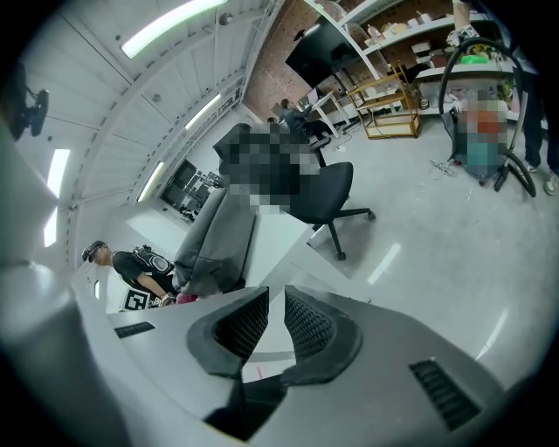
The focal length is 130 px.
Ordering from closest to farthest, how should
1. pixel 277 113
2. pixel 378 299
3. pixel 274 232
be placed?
pixel 274 232 < pixel 378 299 < pixel 277 113

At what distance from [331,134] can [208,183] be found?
2696mm

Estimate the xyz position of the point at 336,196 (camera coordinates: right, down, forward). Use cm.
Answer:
(35.4, -14.9, 73.7)

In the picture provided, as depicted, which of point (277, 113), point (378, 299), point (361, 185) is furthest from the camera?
point (277, 113)

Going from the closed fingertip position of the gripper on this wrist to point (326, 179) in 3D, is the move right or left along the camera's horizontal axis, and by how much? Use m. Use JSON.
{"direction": "right", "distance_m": 0.361}

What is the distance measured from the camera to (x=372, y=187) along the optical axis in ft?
3.572

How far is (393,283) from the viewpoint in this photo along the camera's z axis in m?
0.597

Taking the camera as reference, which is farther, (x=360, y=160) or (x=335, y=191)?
(x=360, y=160)

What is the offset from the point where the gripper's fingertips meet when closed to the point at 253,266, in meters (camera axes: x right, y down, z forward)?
(-0.049, 0.056, 0.202)

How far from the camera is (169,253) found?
2758mm

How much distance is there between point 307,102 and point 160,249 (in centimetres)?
499.6

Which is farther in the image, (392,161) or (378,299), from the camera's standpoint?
(392,161)

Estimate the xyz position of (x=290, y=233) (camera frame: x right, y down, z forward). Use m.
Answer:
(0.029, 0.025, 0.283)

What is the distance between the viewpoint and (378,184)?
105.3 centimetres

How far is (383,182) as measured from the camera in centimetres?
101.6

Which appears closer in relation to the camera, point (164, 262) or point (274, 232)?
point (274, 232)

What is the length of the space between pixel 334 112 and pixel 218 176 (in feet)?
8.952

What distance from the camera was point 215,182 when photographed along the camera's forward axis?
1.938 meters

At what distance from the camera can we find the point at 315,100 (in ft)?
6.380

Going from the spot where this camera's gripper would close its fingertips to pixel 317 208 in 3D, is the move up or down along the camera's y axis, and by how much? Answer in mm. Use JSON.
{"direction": "up", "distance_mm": 138}

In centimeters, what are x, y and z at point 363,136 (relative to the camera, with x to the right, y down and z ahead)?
(134.3, -132.3, 162.0)

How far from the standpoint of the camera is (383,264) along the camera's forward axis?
2.291ft

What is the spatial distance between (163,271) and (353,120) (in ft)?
12.435

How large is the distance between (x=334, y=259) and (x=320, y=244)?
23.2 centimetres

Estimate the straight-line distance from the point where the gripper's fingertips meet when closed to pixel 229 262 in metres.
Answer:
0.197

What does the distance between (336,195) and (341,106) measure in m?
2.657

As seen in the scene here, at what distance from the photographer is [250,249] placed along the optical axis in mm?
368
